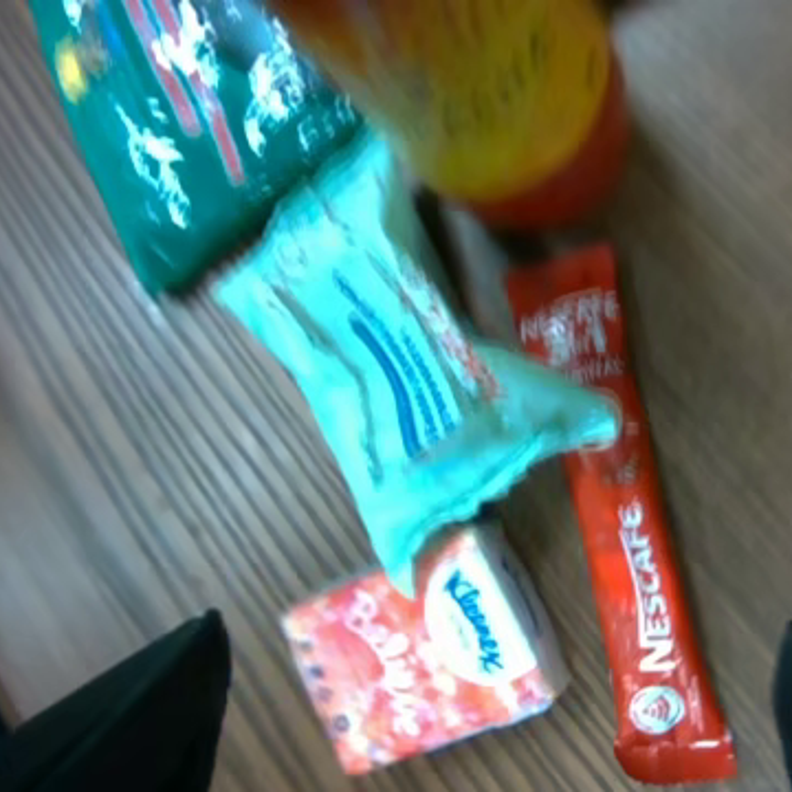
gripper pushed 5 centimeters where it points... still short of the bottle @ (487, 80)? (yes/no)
Yes
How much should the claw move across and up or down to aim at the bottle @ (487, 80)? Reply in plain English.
The offset is 0.3 centimeters to the left and 6.9 centimeters up.
